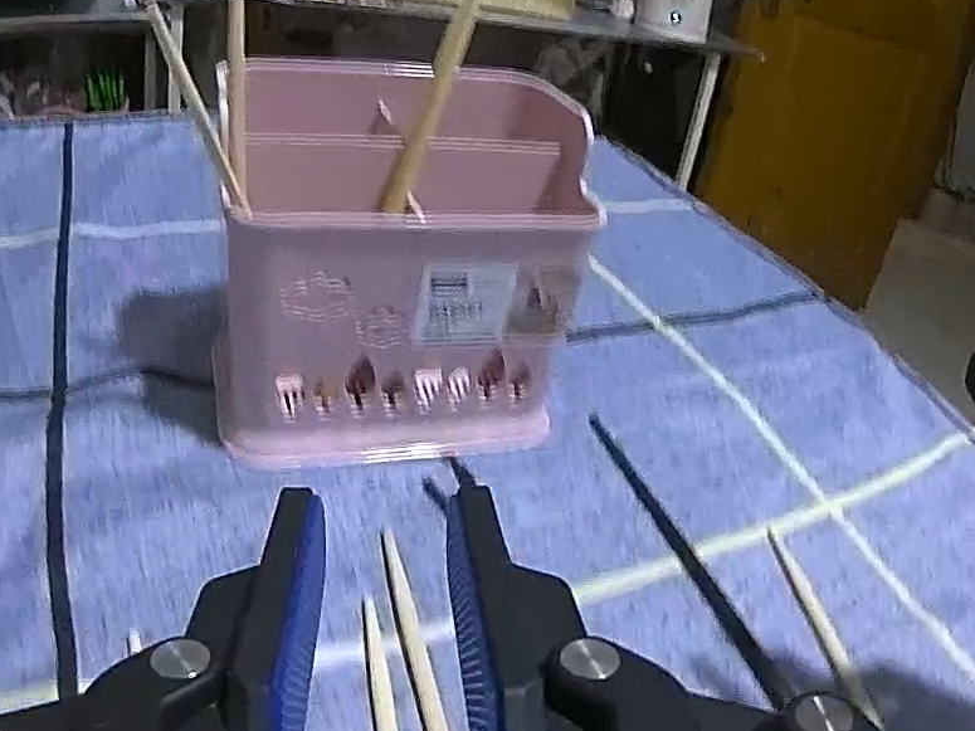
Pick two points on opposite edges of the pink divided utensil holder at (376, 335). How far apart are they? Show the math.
True size ≈ 13.7 cm
Opposite edges: (227, 260), (582, 275)
Size in the image = sqrt((582 - 227)^2 + (275 - 260)^2) = 355 px
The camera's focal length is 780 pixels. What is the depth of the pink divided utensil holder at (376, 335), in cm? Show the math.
Distance = focal length * true size / size in the image = 780 * 13.7 / 355 = 30.1 cm
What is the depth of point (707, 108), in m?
1.415
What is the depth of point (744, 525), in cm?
30.6
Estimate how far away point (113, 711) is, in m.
0.069
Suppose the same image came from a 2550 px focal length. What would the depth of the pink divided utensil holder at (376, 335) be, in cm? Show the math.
Distance = focal length * true size / size in the image = 2550 * 13.7 / 355 = 98.4 cm
